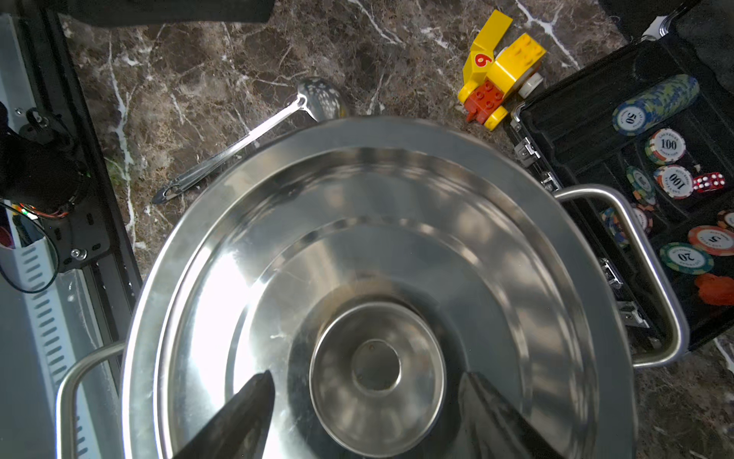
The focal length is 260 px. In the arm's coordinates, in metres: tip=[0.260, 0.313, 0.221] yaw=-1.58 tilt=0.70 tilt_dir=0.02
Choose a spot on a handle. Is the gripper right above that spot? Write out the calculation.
Handle: at (80, 368)
Spot straight below the gripper: (369, 327)
Gap right in the image ≈ -0.148 m
Gap up in the image ≈ -0.004 m
Image right, in the arm's axes = (cos(yaw), sin(yaw)) = (cos(-1.58), sin(-1.58)) = (-0.009, -1.000)
Image up, in the arm's axes = (-sin(yaw), cos(yaw)) = (1.000, -0.009)
Move = gap right × image right + gap up × image up = -0.148 × (-0.009, -1.000) + (-0.004) × (1.000, -0.009) = (-0.003, 0.148) m
Target = tip + move = (0.260, 0.313) + (-0.003, 0.148) = (0.257, 0.461) m
Length of the move = √((-0.003)² + 0.148²) = 0.148 m
Lined up (within 0.02 m)? 0.148 ≥ 0.02, so no
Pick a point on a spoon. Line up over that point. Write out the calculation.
Spoon: at (319, 101)
Spot straight below the gripper: (369, 327)
Gap right in the image ≈ -0.059 m
Gap up in the image ≈ 0.244 m
Image right, in the arm's axes = (cos(yaw), sin(yaw)) = (cos(-1.58), sin(-1.58)) = (-0.009, -1.000)
Image up, in the arm's axes = (-sin(yaw), cos(yaw)) = (1.000, -0.009)
Move = gap right × image right + gap up × image up = -0.059 × (-0.009, -1.000) + 0.244 × (1.000, -0.009) = (0.245, 0.057) m
Target = tip + move = (0.260, 0.313) + (0.245, 0.057) = (0.505, 0.370) m
Length of the move = √(0.245² + 0.057²) = 0.252 m
Already lined up (within 0.02 m)? 0.252 ≥ 0.02, so no
